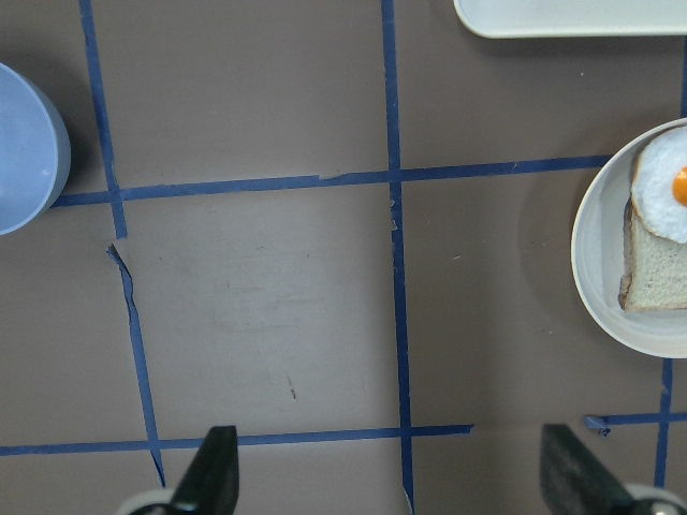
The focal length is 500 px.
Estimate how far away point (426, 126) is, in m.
0.413
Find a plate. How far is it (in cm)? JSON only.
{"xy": [657, 333], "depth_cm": 43.5}
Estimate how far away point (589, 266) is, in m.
0.424
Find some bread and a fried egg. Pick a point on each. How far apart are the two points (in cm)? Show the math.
Bread: pixel (655, 279), depth ≈ 41.5 cm
Fried egg: pixel (659, 182), depth ≈ 39.1 cm
Difference across the image ≈ 7.8 cm
Depth difference = 41.5 - 39.1 = 2.4 cm
Straight-line distance = √(difference across the image² + depth difference²) = √(7.8² + 2.4²) = 8.2 cm
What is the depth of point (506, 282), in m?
0.438
